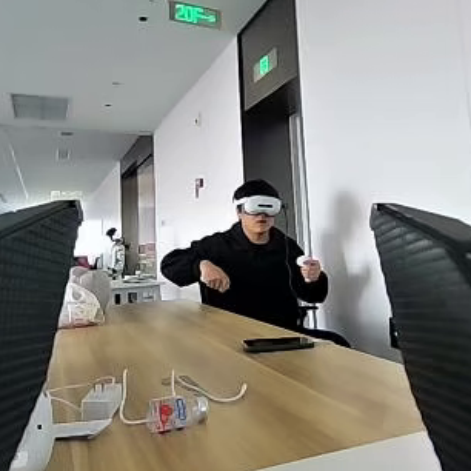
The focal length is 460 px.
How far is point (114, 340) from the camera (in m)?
1.14
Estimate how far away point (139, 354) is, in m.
0.99
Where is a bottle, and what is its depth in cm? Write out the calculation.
Location: (168, 413)
Endpoints: (148, 414), (207, 414)
Apparent size = 207 − 148 = 59 px
Actual size ≈ 7.9 cm
Depth = focal length × actual size ÷ apparent size = 460 × 7.9 ÷ 59 = 61.6 cm
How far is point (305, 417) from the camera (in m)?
0.63
